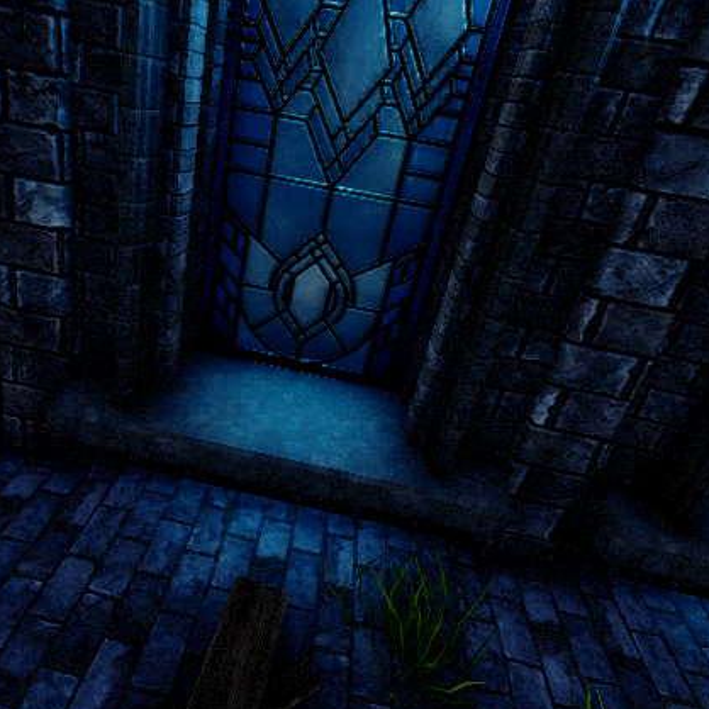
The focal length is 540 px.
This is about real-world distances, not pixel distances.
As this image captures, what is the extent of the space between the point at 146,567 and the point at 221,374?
3.79 ft

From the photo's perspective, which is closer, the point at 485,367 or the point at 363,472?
the point at 485,367

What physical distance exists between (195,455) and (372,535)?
1210 mm

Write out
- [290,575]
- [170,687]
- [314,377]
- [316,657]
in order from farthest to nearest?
[314,377] → [290,575] → [316,657] → [170,687]

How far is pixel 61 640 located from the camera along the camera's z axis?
2240mm

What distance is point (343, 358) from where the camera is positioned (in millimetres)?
3390

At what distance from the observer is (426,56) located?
2.70 metres

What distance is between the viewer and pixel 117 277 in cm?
248

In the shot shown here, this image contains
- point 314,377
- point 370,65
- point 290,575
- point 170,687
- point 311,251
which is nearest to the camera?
point 170,687

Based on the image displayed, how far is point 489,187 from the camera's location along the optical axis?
8.27 feet

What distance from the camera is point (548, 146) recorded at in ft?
7.41

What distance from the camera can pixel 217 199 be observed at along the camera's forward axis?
9.80ft

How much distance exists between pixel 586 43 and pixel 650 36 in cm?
41

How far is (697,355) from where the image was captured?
290cm

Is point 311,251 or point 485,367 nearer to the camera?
point 485,367

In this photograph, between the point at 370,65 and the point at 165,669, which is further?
the point at 370,65

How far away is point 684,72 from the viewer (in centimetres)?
233

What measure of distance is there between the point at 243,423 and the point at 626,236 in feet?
6.71

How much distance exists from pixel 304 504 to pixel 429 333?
1.30m

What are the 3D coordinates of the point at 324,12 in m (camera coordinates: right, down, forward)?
(-0.16, -1.65, 2.61)

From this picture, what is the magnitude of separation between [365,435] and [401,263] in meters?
0.99

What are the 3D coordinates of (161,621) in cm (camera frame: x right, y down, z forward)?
(-91, 125, 245)

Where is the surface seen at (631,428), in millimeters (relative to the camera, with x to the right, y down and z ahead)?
(1424, 389, 3080)
